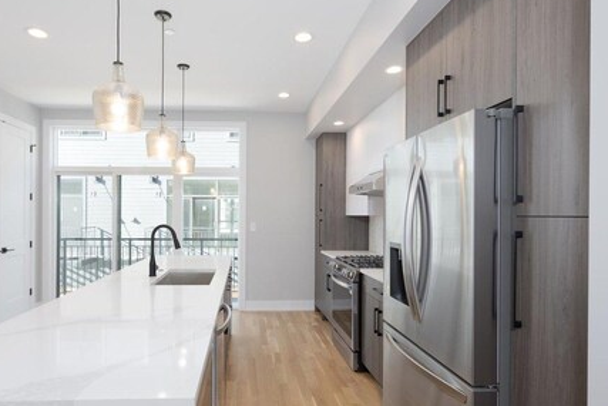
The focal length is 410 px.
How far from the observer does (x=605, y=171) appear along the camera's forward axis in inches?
46.4

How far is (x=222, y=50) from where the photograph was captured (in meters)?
3.55

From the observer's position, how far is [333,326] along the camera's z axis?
4.27 meters

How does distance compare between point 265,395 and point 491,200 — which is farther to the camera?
point 265,395

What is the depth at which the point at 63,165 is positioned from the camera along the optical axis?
213 inches

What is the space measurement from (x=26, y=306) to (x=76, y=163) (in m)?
2.03

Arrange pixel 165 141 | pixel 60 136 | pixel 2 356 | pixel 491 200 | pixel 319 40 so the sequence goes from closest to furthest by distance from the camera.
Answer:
pixel 2 356, pixel 491 200, pixel 165 141, pixel 319 40, pixel 60 136

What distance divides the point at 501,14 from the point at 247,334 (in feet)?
12.4

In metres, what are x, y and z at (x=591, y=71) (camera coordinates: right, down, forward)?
(0.76, -0.35, 1.21)

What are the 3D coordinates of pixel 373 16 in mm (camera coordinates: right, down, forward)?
(436, -1219, 2804)

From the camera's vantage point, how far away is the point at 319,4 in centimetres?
286

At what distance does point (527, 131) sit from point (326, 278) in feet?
11.4

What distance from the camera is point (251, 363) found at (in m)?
3.56

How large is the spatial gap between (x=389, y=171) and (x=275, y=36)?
5.41 feet

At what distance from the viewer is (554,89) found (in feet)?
4.71

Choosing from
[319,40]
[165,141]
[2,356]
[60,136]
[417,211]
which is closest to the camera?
[2,356]

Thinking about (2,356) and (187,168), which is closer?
(2,356)

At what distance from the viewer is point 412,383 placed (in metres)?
2.07

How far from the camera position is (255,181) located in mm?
5678

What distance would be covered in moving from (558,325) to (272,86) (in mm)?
3813

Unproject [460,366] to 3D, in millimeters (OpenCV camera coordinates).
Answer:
(597, 641, 1669)

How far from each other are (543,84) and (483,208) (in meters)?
0.45

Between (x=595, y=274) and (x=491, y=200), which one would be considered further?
(x=491, y=200)
